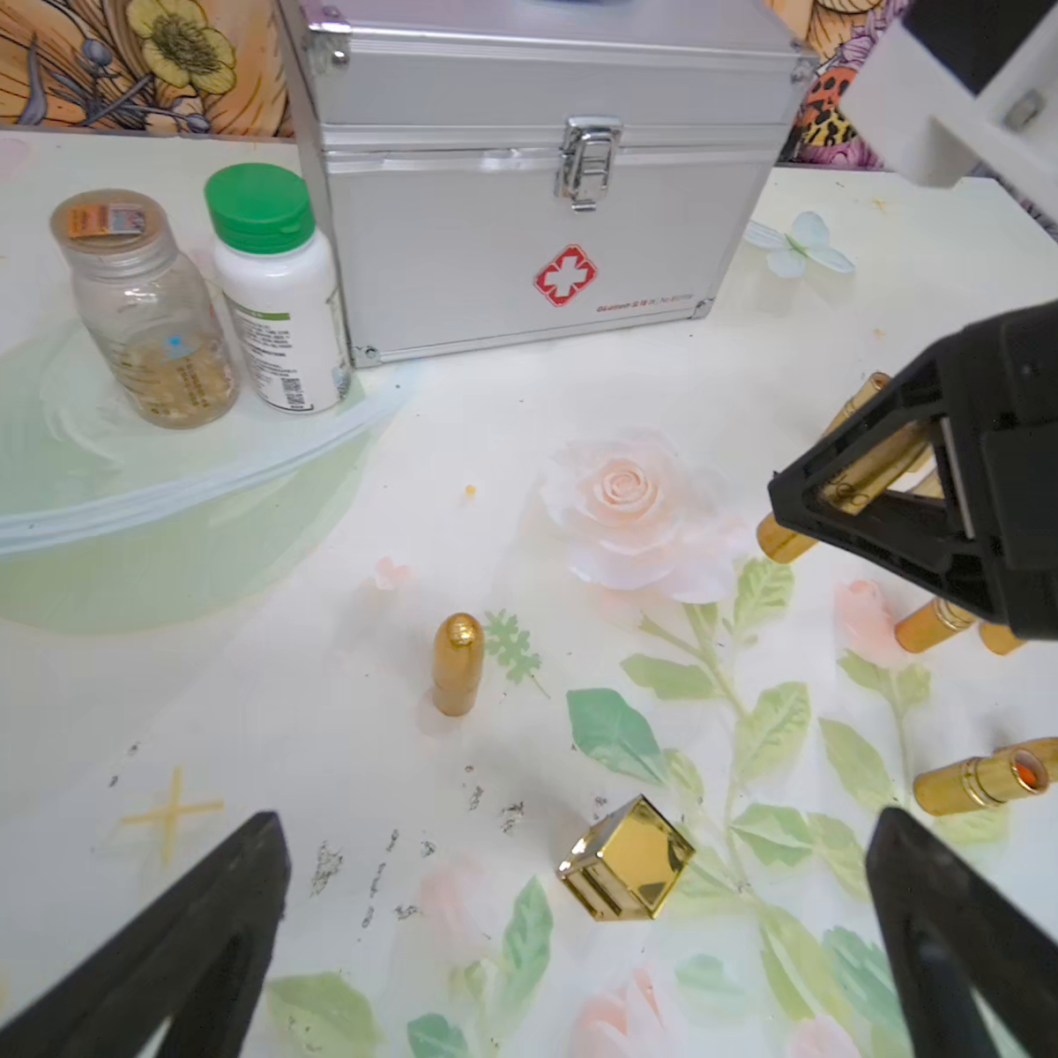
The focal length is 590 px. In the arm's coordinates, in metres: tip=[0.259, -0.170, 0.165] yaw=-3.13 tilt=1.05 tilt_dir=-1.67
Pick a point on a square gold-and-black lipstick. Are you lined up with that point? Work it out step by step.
Square gold-and-black lipstick: pixel (623, 857)
Spot straight below the gripper: (507, 890)
Gap right in the image ≈ 0.029 m
Gap up in the image ≈ 0.006 m
Image right, in the arm's axes = (cos(yaw), sin(yaw)) = (cos(-3.13), sin(-3.13)) = (-1.000, -0.012)
Image up, in the arm's axes = (-sin(yaw), cos(yaw)) = (0.012, -1.000)
Move = gap right × image right + gap up × image up = 0.029 × (-1.000, -0.012) + 0.006 × (0.012, -1.000) = (-0.029, -0.006) m
Target = tip + move = (0.259, -0.170) + (-0.029, -0.006) = (0.230, -0.176) m
Distance to move = √((-0.029)² + (-0.006)²) = 0.030 m
Lined up (within 0.02 m)? 0.030 ≥ 0.02, so no
